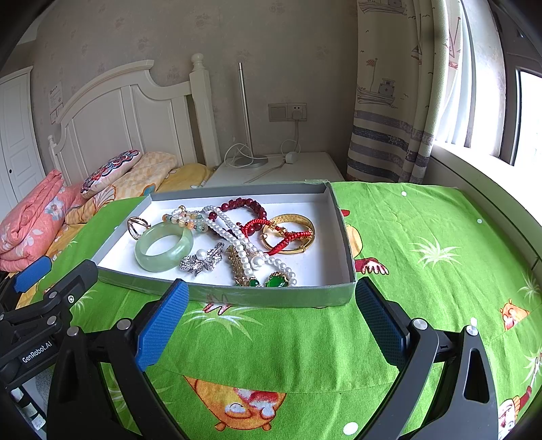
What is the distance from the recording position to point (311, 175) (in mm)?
728

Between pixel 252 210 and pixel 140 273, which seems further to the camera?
pixel 252 210

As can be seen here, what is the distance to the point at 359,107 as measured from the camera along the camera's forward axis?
591 millimetres

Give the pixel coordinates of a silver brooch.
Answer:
(203, 261)

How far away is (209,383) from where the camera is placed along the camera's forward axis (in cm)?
11.2

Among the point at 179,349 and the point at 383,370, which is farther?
the point at 179,349

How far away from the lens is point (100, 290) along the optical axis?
0.181 m

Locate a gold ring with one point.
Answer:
[137,225]

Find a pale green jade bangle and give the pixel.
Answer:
[163,246]

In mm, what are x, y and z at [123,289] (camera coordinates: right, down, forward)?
(-169, 75, 184)

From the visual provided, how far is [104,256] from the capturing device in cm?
20.3

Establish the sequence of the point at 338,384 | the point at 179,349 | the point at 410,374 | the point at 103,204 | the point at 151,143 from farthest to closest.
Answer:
the point at 151,143
the point at 103,204
the point at 179,349
the point at 338,384
the point at 410,374

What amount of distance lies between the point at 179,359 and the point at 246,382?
5.7 centimetres

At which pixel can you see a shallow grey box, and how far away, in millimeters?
(271, 297), 153 millimeters

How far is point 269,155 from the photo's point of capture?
3.087ft

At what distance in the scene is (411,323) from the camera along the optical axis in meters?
0.061

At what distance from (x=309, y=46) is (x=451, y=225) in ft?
2.956

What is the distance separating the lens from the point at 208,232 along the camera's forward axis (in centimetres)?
25.5

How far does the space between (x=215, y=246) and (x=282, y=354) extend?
0.457ft

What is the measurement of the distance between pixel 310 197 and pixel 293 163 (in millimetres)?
593

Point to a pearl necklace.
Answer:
(237,239)

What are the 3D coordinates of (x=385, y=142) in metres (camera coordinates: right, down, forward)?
(0.368, -0.267, 0.575)
